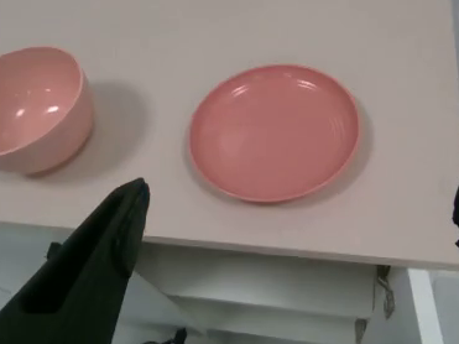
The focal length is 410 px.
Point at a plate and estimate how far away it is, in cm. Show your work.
Position in the image: (272, 130)
Edge pixels: (188, 134), (359, 134)
Size in the image = 359 - 188 = 171 px
Real size ≈ 17.0 cm
Depth = focal length * real size / size in the image = 410 * 17.0 / 171 = 40.8 cm
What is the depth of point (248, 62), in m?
0.47
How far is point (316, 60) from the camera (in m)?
0.46
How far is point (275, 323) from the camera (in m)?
0.95
